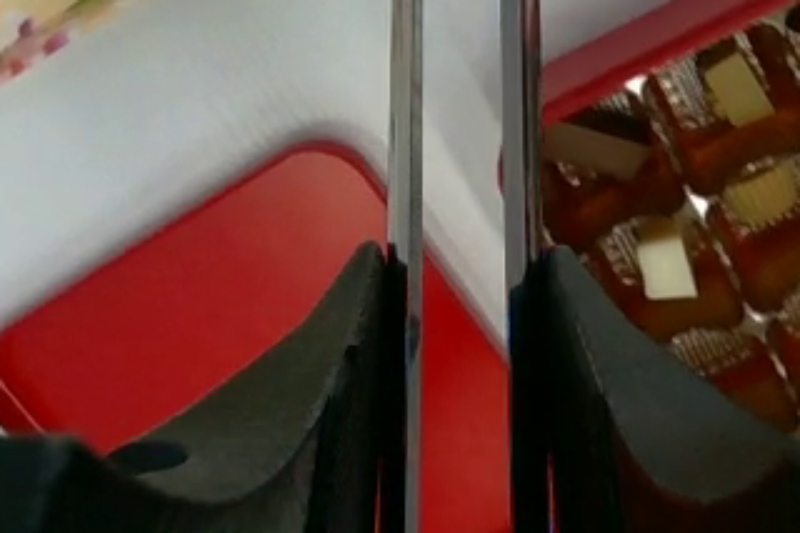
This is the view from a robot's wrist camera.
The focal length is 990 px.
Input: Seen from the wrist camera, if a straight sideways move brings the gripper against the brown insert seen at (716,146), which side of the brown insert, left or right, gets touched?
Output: left
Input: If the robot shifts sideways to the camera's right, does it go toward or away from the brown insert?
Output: toward
